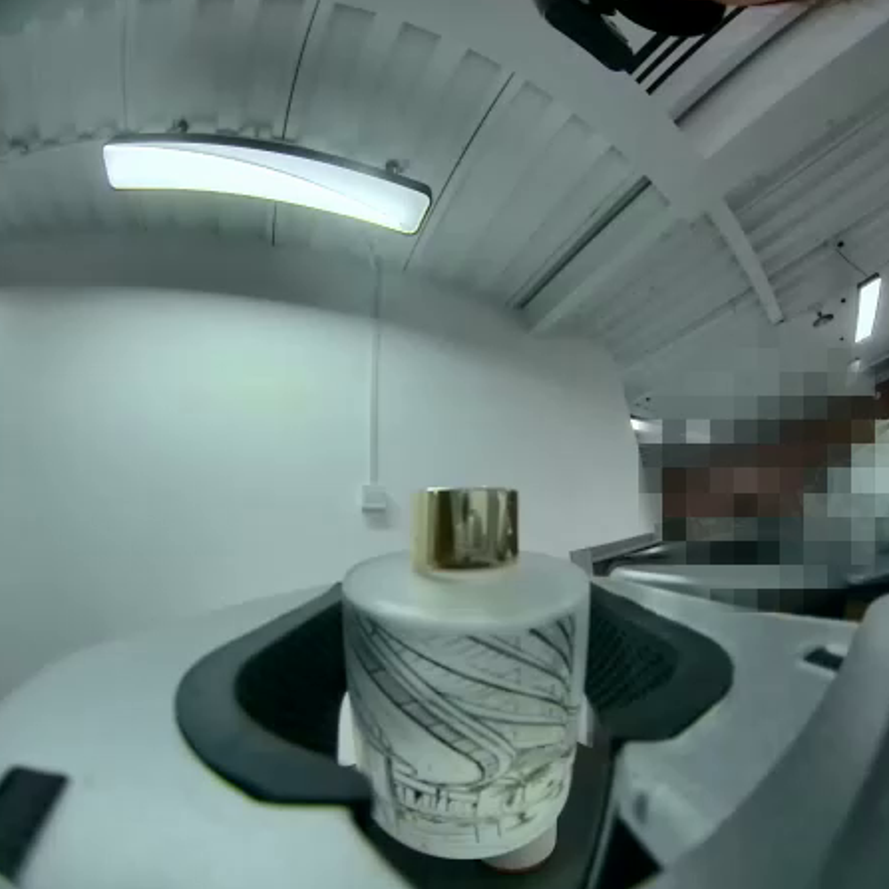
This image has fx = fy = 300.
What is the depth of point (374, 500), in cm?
103.7
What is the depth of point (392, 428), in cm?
119.6
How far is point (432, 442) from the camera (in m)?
1.268
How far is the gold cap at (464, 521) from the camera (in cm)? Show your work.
Physical size ≈ 2.1 cm
Opposite edges: (464, 488), (464, 573)
Apparent size = 573 - 488 = 85 px
Depth = focal length * physical size / apparent size = 300 * 2.1 / 85 = 7.4 cm
